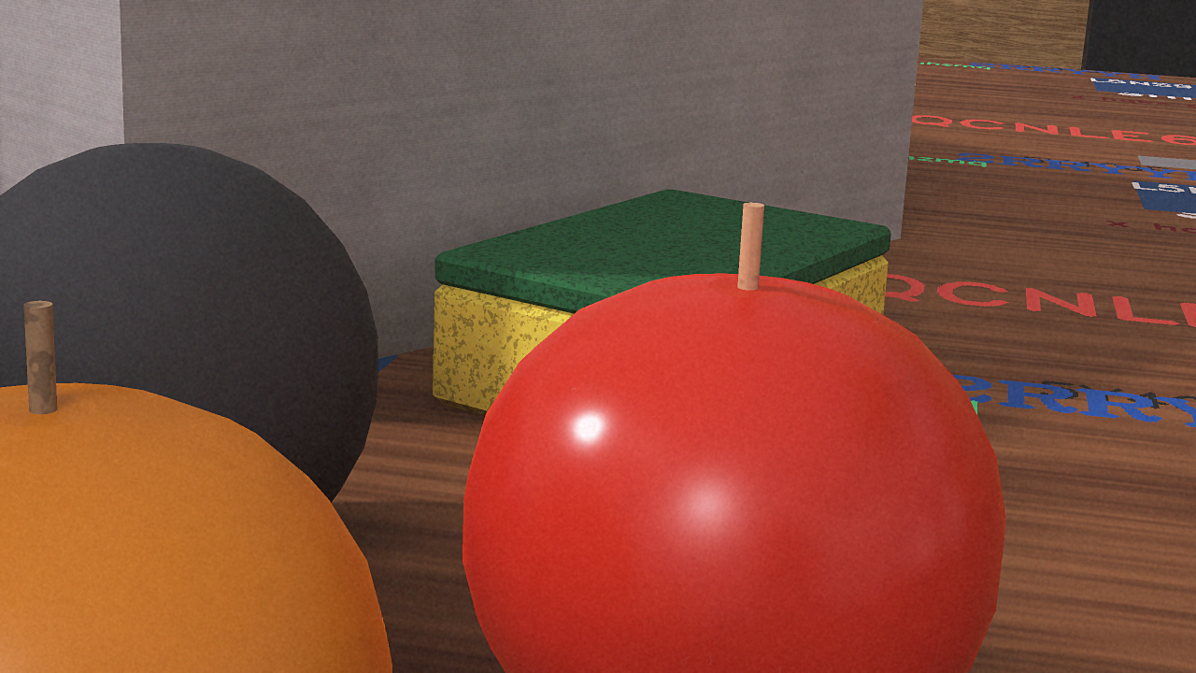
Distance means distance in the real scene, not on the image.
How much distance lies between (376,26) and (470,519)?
176mm

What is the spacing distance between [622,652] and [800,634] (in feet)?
0.064

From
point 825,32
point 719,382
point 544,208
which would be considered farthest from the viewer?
point 825,32

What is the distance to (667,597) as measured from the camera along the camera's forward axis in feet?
0.605

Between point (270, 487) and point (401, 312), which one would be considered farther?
point (401, 312)

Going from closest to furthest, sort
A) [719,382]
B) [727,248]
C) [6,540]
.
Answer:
[6,540] → [719,382] → [727,248]

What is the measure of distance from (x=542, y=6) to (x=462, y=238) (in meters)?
0.056

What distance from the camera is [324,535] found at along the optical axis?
0.534 feet

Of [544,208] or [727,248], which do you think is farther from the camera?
[544,208]

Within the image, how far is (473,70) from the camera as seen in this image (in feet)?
1.246

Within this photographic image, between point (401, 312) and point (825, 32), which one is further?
point (825, 32)

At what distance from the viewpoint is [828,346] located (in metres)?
0.196

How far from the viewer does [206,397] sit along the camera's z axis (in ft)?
0.753

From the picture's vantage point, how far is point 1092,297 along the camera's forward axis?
0.460 meters

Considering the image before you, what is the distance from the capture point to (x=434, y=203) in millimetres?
380

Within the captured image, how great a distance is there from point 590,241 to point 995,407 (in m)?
0.093

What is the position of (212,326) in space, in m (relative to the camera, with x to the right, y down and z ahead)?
(-0.051, -0.001, 0.230)

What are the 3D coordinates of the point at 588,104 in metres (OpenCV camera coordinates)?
(-0.002, -0.055, 0.408)

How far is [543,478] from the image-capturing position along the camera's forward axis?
19.3 cm

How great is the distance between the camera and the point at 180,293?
0.753ft

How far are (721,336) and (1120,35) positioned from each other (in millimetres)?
2979

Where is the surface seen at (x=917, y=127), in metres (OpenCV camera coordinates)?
(0.133, -0.087, 0.720)

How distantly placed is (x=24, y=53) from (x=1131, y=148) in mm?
482
